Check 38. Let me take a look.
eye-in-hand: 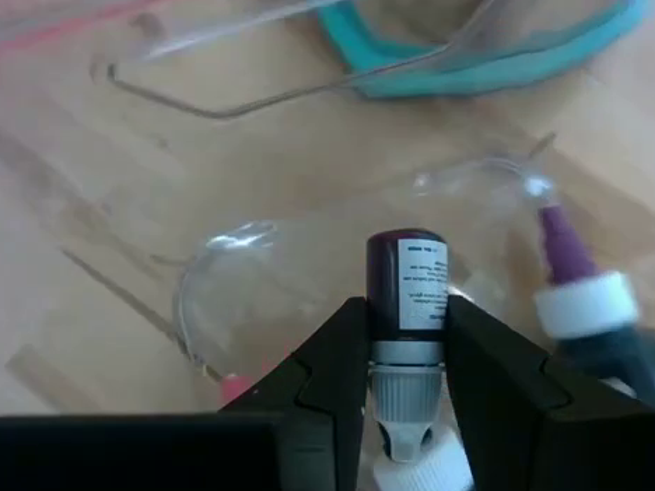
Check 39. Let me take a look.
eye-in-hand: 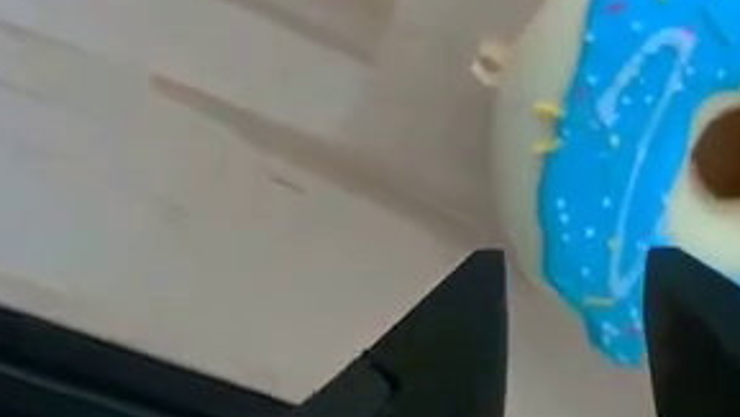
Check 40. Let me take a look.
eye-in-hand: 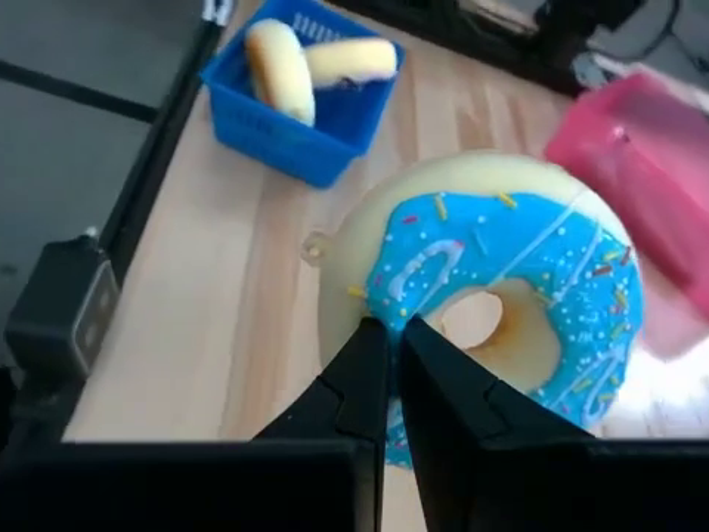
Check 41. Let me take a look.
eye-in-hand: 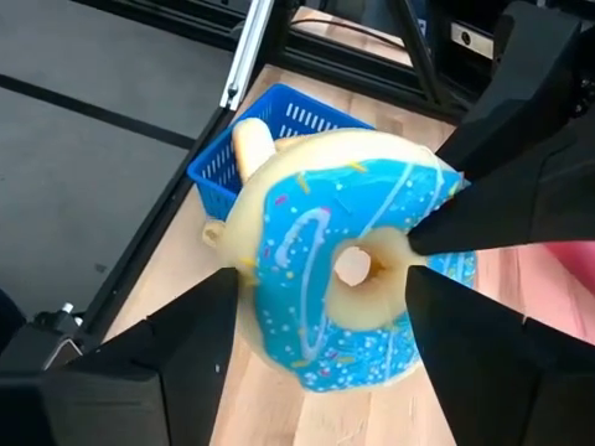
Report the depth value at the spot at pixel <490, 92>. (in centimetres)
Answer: Close to 12.7 cm.
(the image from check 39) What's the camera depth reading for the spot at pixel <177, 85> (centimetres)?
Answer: Looks like 15.6 cm.
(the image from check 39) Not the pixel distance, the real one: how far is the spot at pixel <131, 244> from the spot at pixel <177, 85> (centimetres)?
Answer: 3.2 cm
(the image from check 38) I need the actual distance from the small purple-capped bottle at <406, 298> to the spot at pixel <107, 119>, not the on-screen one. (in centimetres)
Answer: 14.8 cm or so.
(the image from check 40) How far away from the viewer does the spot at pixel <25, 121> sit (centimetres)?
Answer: It's about 134.2 cm away.
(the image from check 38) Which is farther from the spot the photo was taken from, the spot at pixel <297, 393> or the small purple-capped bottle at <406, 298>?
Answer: The small purple-capped bottle at <406, 298> is farther.
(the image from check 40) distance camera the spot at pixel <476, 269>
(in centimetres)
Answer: The spot at pixel <476, 269> sits about 10.4 cm away.
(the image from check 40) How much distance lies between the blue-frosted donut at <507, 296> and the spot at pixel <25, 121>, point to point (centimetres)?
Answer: 161.0 cm
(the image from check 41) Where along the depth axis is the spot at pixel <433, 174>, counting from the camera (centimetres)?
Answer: Close to 10.9 cm.
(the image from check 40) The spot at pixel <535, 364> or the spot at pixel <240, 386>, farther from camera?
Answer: The spot at pixel <240, 386> is further.
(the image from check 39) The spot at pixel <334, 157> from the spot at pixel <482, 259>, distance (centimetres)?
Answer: It comes to 6.0 cm.
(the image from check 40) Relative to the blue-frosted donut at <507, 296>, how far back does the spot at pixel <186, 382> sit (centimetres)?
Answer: The spot at pixel <186, 382> is 13.5 cm farther back.
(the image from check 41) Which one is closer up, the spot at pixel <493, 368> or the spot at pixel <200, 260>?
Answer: The spot at pixel <493, 368> is nearer.
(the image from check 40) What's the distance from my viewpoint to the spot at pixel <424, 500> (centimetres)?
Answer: Maybe 8.6 cm.
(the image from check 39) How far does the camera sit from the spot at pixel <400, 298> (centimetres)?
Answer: 16.6 cm, roughly.
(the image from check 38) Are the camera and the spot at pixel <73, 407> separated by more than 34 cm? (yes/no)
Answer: No
